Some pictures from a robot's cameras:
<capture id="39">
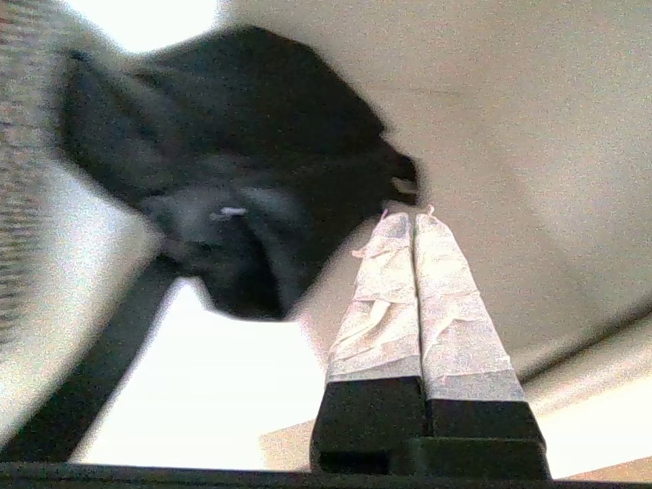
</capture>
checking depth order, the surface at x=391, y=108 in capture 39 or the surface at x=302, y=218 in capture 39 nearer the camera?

the surface at x=302, y=218 in capture 39

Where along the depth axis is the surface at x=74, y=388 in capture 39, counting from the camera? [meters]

0.345 metres

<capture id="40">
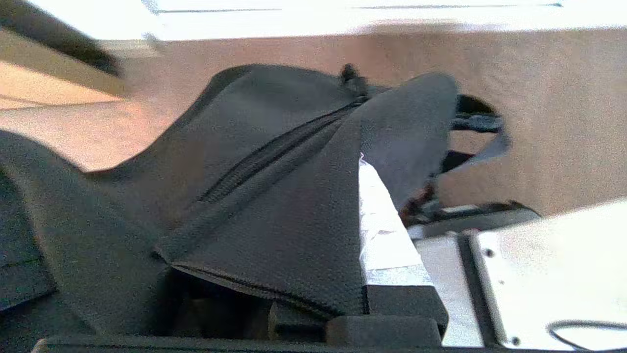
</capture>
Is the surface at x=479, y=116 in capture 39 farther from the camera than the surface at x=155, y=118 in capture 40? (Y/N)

Y

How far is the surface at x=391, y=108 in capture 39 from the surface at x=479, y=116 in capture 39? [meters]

0.195 metres

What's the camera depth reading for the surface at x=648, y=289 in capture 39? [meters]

0.524 metres

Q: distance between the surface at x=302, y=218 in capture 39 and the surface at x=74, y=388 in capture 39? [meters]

0.249 metres

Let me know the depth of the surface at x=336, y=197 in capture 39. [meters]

0.527 metres

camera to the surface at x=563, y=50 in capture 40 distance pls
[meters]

0.822 metres

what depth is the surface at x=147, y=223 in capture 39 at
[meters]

0.440 metres

